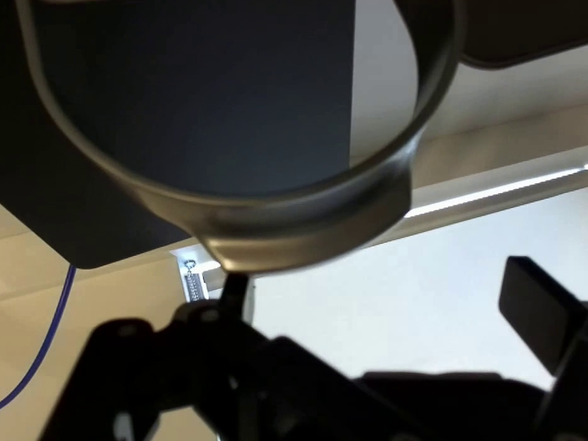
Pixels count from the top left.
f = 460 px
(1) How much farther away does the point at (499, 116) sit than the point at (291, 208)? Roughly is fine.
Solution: 79 cm more distance.
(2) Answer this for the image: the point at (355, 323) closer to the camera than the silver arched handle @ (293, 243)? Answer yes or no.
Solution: No.
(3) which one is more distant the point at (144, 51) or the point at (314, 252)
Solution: My answer is the point at (144, 51).
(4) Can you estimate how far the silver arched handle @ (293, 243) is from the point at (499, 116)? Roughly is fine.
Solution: ~91 cm
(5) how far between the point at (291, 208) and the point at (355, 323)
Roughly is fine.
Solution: Close to 67 cm.
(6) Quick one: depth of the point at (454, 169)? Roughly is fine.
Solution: That's 89 cm.
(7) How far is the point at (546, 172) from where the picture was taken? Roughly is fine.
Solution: I'd estimate 97 cm.
